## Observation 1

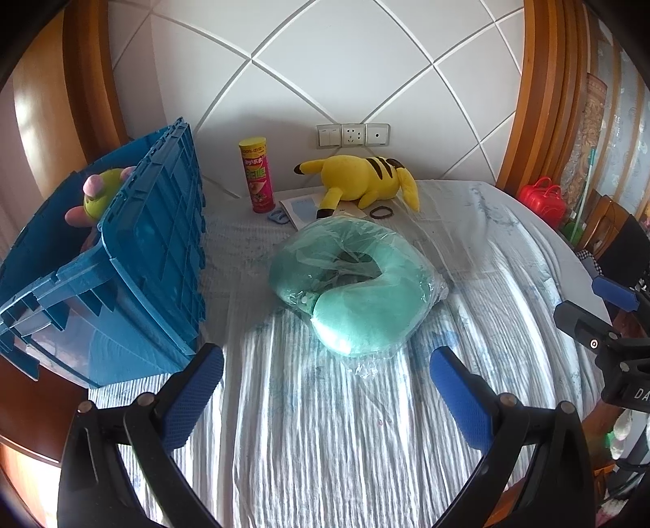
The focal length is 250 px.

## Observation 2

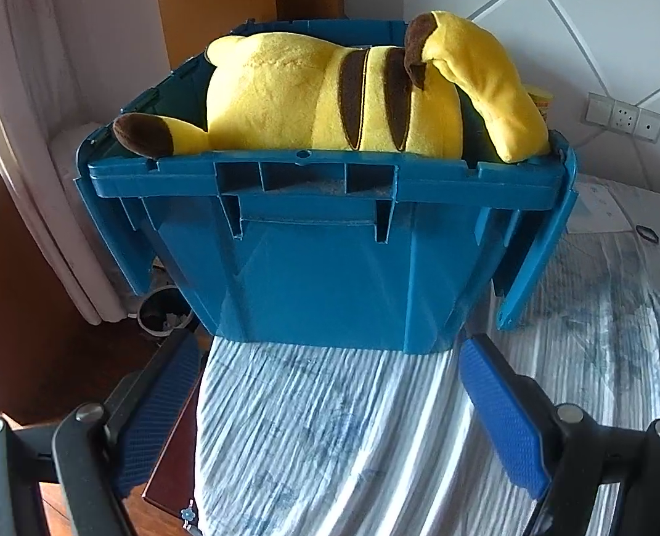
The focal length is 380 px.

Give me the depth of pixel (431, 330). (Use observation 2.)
417 millimetres
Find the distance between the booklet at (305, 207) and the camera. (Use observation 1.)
650 millimetres
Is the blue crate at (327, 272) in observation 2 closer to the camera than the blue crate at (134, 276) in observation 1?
no
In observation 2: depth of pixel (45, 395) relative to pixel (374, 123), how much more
928 millimetres
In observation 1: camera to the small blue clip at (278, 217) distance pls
644 millimetres
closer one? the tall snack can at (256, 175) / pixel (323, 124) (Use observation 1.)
the tall snack can at (256, 175)
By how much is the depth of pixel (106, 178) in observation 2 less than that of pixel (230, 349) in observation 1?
139 millimetres
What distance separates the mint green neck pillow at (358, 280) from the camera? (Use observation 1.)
391 millimetres
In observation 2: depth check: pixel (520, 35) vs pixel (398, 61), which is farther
pixel (520, 35)
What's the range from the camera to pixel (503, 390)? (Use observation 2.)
85 millimetres
